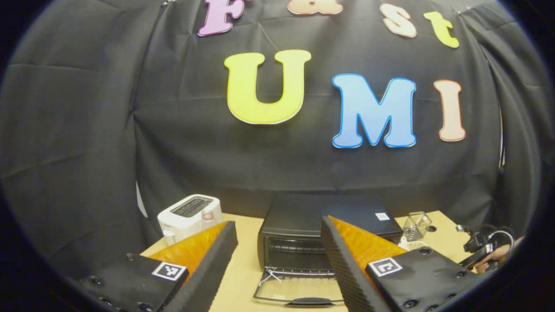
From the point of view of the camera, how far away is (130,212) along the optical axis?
27.79 inches

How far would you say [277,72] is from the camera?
0.685 metres

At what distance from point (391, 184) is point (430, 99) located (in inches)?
17.76

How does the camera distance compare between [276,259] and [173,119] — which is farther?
[173,119]

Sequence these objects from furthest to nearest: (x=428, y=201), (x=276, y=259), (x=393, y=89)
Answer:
(x=428, y=201), (x=393, y=89), (x=276, y=259)

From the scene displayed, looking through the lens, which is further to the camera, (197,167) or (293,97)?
(197,167)

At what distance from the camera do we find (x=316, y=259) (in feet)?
1.568

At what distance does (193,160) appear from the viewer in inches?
31.36

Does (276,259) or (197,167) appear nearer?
(276,259)

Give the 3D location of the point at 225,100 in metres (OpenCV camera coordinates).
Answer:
(-0.214, -0.253, 0.718)

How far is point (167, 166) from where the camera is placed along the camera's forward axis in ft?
2.716

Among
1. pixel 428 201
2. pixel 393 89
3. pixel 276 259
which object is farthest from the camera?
pixel 428 201

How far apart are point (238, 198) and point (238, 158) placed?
0.699 ft

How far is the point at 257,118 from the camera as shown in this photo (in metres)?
0.704

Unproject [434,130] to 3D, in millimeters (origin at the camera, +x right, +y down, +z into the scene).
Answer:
(682, -99, 608)

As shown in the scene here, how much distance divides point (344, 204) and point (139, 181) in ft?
3.345

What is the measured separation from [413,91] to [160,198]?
1353 mm

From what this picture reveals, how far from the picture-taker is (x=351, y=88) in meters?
0.639

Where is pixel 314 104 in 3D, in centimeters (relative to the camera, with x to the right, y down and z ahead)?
(14.0, -21.8, 67.4)

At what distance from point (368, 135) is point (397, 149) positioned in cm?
14.7

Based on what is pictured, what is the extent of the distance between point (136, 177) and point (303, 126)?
94.2 centimetres

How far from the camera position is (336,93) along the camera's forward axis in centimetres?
65.4

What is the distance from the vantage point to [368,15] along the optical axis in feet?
1.786
